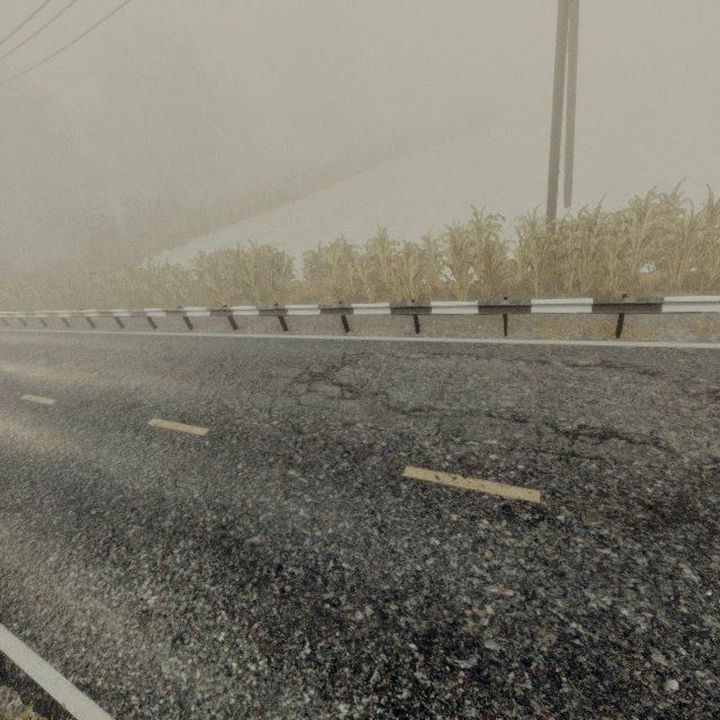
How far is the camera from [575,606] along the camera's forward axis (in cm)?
350

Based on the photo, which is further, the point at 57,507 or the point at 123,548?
the point at 57,507

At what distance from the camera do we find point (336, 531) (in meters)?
4.73

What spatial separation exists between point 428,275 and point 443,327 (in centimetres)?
251

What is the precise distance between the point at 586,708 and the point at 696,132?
2930 cm

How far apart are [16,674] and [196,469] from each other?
3006 millimetres

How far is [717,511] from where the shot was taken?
12.7 ft

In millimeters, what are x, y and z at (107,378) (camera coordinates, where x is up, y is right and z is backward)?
(-523, -7120, -10148)

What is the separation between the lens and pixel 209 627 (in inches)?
165

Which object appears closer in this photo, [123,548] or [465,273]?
[123,548]

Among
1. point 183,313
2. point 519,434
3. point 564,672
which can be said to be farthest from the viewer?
point 183,313

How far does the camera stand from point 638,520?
397 centimetres

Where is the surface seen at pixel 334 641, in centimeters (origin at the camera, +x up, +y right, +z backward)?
(-294, -26, -376)

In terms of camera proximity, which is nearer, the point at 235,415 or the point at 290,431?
the point at 290,431

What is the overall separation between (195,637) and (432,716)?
2716 mm

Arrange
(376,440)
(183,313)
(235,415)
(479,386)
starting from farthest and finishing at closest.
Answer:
(183,313), (235,415), (479,386), (376,440)

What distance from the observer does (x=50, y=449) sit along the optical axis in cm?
791

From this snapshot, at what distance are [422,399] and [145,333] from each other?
10820 millimetres

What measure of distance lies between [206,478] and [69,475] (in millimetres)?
3250

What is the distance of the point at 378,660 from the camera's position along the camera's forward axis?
354 centimetres

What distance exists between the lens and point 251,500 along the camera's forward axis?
5.47 meters

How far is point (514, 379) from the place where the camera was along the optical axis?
6316 millimetres
